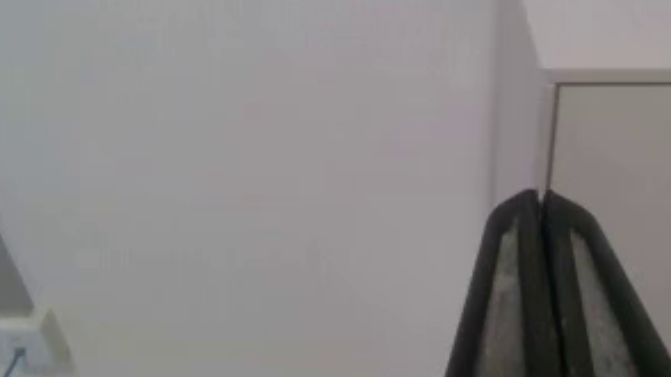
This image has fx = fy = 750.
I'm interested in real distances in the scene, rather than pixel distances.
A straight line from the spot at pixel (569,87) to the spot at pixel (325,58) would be 34.0 cm long.
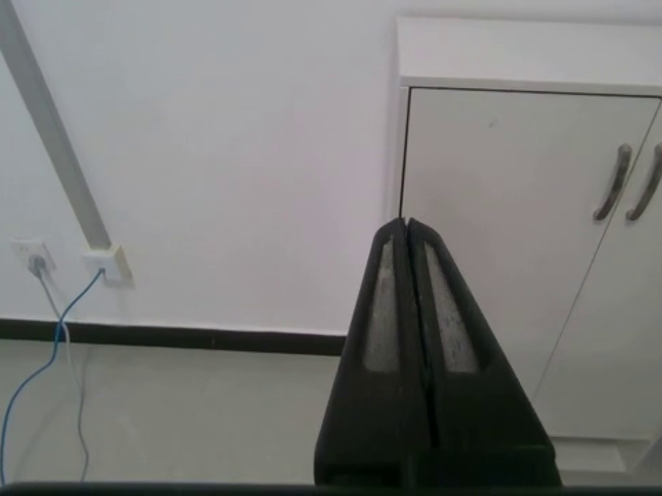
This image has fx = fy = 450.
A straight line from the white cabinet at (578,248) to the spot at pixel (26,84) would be 79.0 cm long.
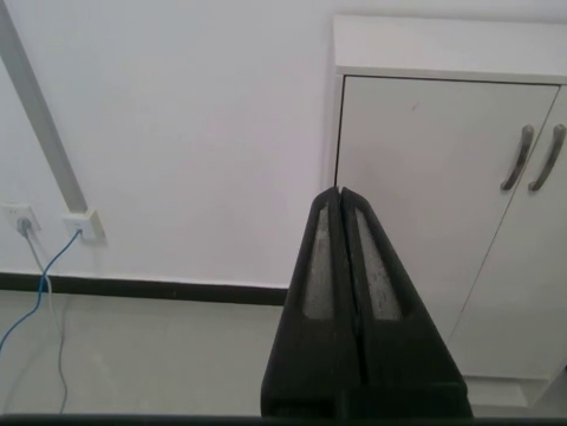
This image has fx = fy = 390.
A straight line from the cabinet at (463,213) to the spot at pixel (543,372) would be 45.9 cm long.
